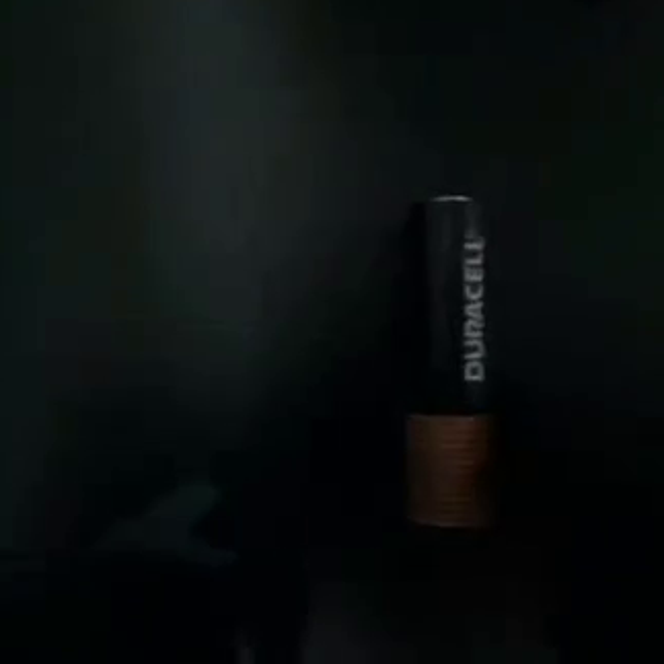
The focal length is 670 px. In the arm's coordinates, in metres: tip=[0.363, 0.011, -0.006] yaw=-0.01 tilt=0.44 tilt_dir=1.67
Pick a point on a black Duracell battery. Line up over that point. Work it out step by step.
Black Duracell battery: at (449, 424)
Going straight down, the gripper lands at: (411, 410)
Gap right in the image ≈ 0.004 m
Gap up in the image ≈ -0.001 m
Image right, in the arm's axes = (cos(yaw), sin(yaw)) = (cos(-0.01), sin(-0.01)) = (1.000, -0.010)
Image up, in the arm's axes = (-sin(yaw), cos(yaw)) = (0.010, 1.000)
Move = gap right · image right + gap up · image up = 0.004 · (1.000, -0.010) + (-0.001) · (0.010, 1.000) = (0.004, -0.001) m
Goal = tip + move = (0.363, 0.011) + (0.004, -0.001) = (0.367, 0.010) m
Length of the move = √(0.004² + (-0.001)²) = 0.004 m
Lined up already (within 0.02 m)? 0.004 < 0.02, so yes
